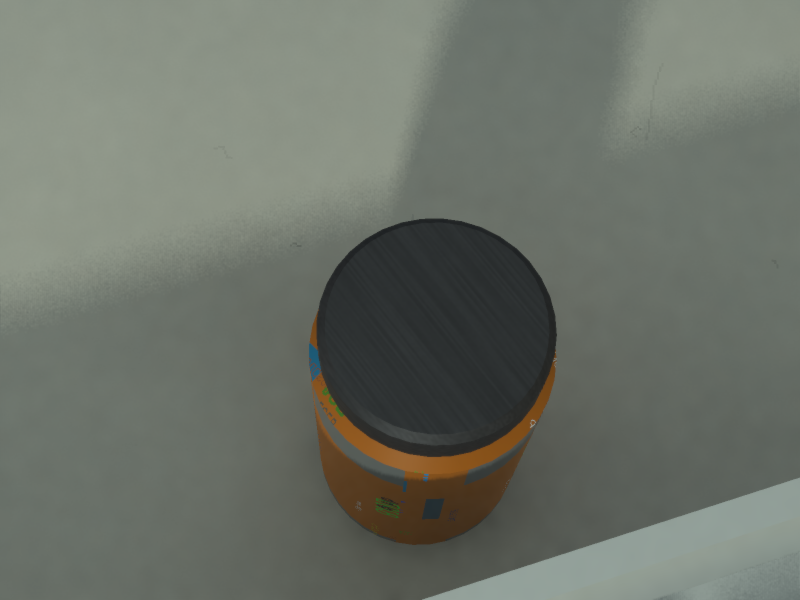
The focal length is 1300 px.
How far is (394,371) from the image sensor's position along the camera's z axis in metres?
0.30

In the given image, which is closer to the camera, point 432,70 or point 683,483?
point 683,483

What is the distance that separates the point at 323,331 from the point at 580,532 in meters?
0.14

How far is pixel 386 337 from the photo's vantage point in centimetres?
30.1

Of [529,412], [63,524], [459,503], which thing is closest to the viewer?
[529,412]

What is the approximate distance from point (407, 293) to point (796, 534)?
12.2 centimetres

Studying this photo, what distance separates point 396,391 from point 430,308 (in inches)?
0.85

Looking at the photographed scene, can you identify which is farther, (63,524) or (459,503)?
(63,524)

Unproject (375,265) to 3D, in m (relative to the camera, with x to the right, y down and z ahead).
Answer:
(-0.006, -0.008, 0.307)

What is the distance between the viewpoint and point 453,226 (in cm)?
31.1

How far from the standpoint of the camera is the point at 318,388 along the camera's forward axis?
31.6 centimetres

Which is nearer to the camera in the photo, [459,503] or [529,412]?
[529,412]

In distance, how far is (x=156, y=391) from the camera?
420mm

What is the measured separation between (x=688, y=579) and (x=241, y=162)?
204 mm

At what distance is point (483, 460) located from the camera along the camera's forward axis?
311mm

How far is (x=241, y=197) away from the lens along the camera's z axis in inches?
17.53

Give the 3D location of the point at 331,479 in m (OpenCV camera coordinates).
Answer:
(-0.020, 0.053, 0.383)

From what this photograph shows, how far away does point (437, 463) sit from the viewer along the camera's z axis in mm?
309

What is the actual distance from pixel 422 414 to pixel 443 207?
162 millimetres

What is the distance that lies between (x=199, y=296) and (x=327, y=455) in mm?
97

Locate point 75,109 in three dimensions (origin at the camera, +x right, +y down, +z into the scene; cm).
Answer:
(-11.3, -6.7, 45.6)

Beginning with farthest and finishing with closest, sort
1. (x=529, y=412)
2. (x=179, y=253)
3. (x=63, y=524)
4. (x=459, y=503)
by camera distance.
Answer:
1. (x=179, y=253)
2. (x=63, y=524)
3. (x=459, y=503)
4. (x=529, y=412)

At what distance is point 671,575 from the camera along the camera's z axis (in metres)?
0.33
